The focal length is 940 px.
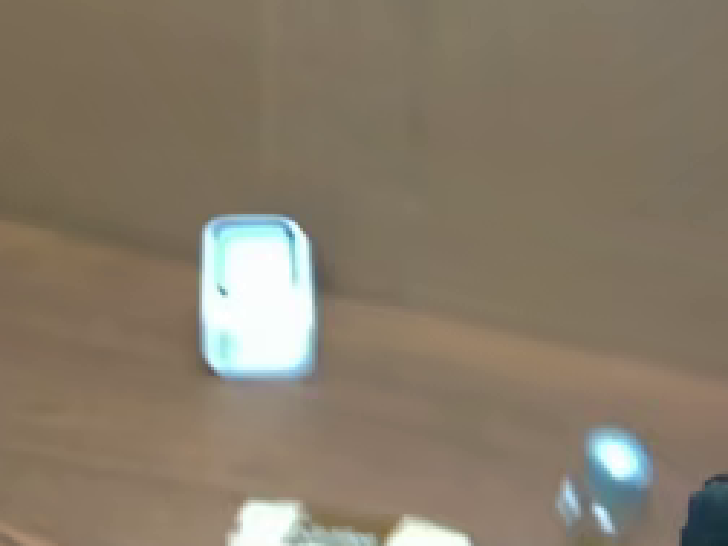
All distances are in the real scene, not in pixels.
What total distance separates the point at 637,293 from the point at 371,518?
0.316 m

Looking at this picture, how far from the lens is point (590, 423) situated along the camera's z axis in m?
0.791

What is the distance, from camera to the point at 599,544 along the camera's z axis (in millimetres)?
530

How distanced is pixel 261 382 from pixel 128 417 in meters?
0.116

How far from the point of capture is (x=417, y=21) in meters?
0.777

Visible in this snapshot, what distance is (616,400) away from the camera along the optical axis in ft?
2.686

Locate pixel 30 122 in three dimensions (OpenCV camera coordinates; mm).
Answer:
(-361, -161, 966)

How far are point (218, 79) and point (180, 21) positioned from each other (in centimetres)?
6.5

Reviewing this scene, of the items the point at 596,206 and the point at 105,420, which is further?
the point at 596,206

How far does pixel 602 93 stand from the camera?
76.3cm

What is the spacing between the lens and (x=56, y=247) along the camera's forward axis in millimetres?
982

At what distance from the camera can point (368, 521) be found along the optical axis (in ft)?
2.239

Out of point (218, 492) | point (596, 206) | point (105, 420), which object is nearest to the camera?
point (218, 492)

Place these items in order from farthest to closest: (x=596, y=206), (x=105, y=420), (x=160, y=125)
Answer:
(x=160, y=125)
(x=596, y=206)
(x=105, y=420)

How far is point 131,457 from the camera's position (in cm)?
71.9

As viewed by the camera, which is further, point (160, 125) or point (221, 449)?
point (160, 125)

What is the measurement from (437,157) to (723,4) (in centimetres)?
25.5

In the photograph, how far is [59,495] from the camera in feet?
2.237

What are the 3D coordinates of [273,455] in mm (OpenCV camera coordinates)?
(-72, 138, 734)

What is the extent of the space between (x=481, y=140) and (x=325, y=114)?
0.142 metres

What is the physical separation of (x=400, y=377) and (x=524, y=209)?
0.590 feet

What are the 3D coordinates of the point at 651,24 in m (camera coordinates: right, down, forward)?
(0.214, -0.189, 0.725)

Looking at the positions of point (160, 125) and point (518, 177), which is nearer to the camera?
point (518, 177)
